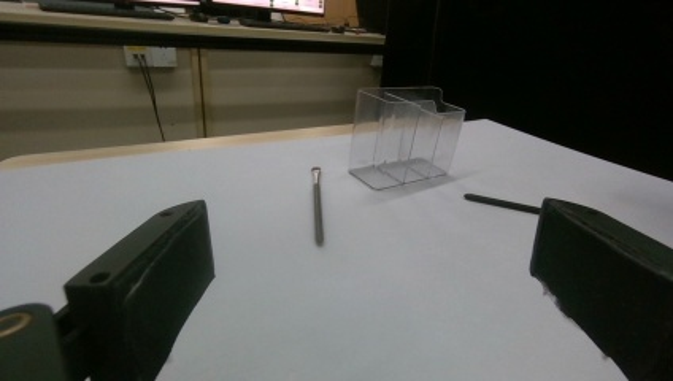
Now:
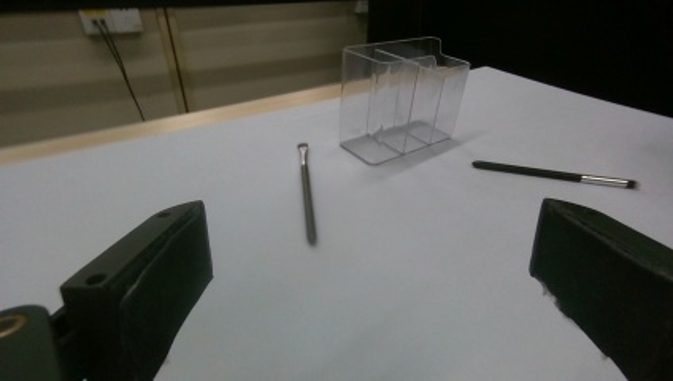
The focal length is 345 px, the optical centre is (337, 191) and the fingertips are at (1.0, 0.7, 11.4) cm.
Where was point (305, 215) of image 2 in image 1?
[314, 223]
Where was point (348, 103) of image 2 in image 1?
[358, 139]
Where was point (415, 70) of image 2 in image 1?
[416, 112]
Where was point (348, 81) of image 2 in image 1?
[359, 122]
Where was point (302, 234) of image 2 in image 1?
[310, 239]
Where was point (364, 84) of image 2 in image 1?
[373, 125]
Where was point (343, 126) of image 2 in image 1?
[353, 156]
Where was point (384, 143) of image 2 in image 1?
[388, 173]
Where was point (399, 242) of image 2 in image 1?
[395, 251]
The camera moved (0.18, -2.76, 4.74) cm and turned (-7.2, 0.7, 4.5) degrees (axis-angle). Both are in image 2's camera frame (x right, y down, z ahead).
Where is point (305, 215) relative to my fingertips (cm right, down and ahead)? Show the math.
Match in image 1: (314, 223)
Lens distortion: small
Corrected for the turn = (314, 223) rotated by (7.2, -0.7, -4.5) degrees = (311, 181)
Parallax in y = 181 - 215 = -34 px
Pixels from centre = 181 - 191 = -10 px
Depth = (focal length × move down - pixels from centre × move ahead) / parallax = (345 × (-2.76) - (-10) × 4.74) / (-34) = (-952.2 - (-47.4)) / (-34) = -904.8 / (-34) = 26.6 cm
Right of the camera = (x - centre x) × depth / focal length = (305 - 337) × 26.6 / 345 = -2.5 cm
Down from the camera = (y - centre y) × depth / focal length = (215 - 191) × 26.6 / 345 = 1.9 cm
From the fingertips = (right, down, depth) - fingertips = (-2.5, 1.9, 26.6) - (1.0, 0.7, 11.4) = (-3.5, 1.2, 15.2) cm
Would closing now pinch that exact spot? no
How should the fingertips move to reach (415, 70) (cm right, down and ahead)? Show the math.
Match in image 1: (416, 112)
Lens distortion: small
Corrected for the turn = (416, 112) rotated by (7.2, -0.7, -4.5) degrees = (406, 59)
Parallax in y = 59 - 70 = -11 px
Pixels from centre = 59 - 191 = -132 px
Depth = (focal length × move down - pixels from centre × move ahead) / parallax = (345 × (-2.76) - (-132) × 4.74) / (-11) = (-952.2 - (-625.68)) / (-11) = -326.52 / (-11) = 29.7 cm
Right of the camera = (x - centre x) × depth / focal length = (415 - 337) × 29.7 / 345 = 6.7 cm
Down from the camera = (y - centre y) × depth / focal length = (70 - 191) × 29.7 / 345 = -10.4 cm
From the fingertips = (right, down, depth) - fingertips = (6.7, -10.4, 29.7) - (1.0, 0.7, 11.4) = (5.7, -11.1, 18.3) cm
Would closing now pinch that exact spot? no
